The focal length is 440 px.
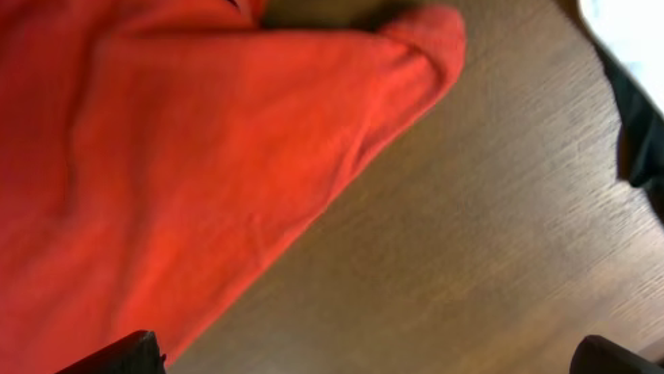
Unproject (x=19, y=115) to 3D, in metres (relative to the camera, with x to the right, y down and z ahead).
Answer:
(-0.172, -0.039, 0.255)

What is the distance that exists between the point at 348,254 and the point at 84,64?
0.178m

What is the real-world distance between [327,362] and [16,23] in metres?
0.262

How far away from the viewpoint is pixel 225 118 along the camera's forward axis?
0.245m

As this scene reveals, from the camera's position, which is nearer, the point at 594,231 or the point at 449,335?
the point at 594,231

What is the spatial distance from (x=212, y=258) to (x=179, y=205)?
0.038m

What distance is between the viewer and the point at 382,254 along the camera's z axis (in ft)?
0.869

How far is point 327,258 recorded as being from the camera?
26.8 centimetres

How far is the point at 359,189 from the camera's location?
25.4 cm

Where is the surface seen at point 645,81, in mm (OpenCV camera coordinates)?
(162, -54, 214)

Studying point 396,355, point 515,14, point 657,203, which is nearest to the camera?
point 515,14

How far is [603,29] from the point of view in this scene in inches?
8.16

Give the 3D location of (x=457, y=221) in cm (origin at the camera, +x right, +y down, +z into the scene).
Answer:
(7.5, 2.0, 25.4)

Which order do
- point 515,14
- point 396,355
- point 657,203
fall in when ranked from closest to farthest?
point 515,14
point 657,203
point 396,355

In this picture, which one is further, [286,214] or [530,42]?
[286,214]

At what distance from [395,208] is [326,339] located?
101mm

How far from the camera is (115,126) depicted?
25.2cm

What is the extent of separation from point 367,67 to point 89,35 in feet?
0.482

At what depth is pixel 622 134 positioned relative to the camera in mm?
231

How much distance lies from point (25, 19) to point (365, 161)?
19.1 centimetres

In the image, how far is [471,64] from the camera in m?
0.227

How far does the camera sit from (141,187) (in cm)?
26.2
